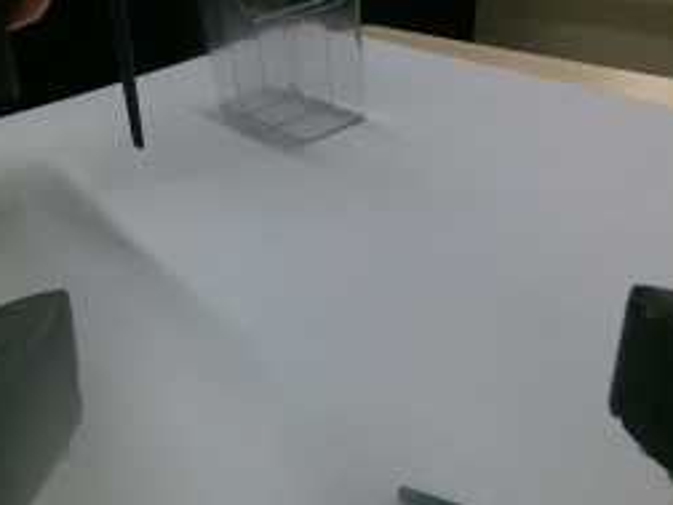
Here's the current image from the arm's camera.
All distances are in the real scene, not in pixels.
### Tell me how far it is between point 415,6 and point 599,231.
1049 mm

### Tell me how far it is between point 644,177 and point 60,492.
319 mm

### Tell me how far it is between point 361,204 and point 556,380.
155 mm

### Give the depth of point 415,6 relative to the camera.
1216 mm

